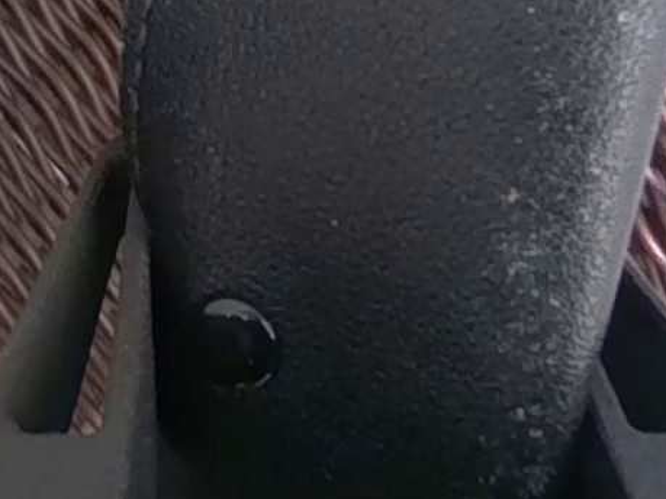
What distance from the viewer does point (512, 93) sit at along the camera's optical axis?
0.243 feet

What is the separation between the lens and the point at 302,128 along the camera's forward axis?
0.252 ft

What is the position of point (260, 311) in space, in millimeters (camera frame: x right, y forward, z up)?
(-7, 85, -5)

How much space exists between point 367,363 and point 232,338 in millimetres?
12

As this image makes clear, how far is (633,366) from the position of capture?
0.10 meters

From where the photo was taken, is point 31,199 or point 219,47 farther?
point 31,199

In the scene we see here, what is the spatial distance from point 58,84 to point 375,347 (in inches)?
5.52

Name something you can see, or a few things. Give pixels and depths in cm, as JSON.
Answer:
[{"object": "flat black pouch", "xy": [389, 13], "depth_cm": 7.2}]

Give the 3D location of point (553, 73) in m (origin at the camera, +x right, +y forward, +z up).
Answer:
(0.017, 0.073, 0.014)

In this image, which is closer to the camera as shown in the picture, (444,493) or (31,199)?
(444,493)

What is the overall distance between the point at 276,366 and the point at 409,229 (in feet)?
0.06

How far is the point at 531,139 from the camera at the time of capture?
0.248ft

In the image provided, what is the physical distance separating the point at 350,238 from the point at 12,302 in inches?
5.33

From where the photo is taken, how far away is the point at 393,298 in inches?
3.25

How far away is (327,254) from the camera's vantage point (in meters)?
0.08

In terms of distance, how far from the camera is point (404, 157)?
7.7cm

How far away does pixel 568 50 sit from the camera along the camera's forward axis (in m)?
0.07
